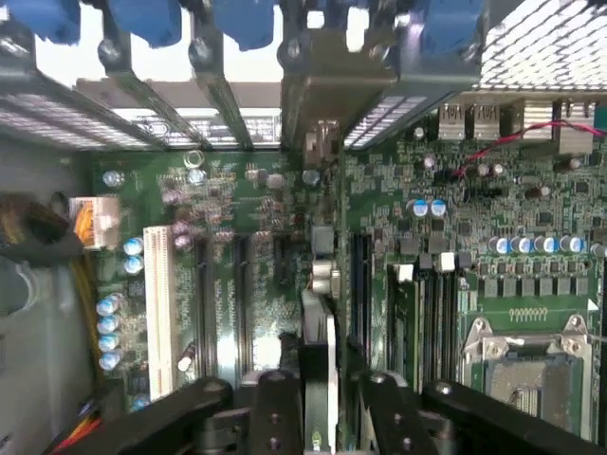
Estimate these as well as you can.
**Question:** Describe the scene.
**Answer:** The view looks down into an open metal computer case with a large circuit board full of slots, capacitors and connectors. Black gripper fingers reach in from the bottom, near an upright card in the middle. A processor socket with a metal frame is at the lower right, and metal slot brackets run along the top.

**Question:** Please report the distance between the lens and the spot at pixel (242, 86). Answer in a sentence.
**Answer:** The spot at pixel (242, 86) sits about 9.7 cm away.

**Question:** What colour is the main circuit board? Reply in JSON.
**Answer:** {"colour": "green"}

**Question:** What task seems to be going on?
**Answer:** Working on a card inside a computer

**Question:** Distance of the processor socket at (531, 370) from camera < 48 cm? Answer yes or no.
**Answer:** yes

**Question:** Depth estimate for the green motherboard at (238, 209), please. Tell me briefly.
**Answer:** Approximately 19.3 cm.

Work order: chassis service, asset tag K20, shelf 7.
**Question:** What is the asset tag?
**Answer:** The asset tag is K20.

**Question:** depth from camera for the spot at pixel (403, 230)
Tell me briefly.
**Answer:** Close to 19.8 cm.

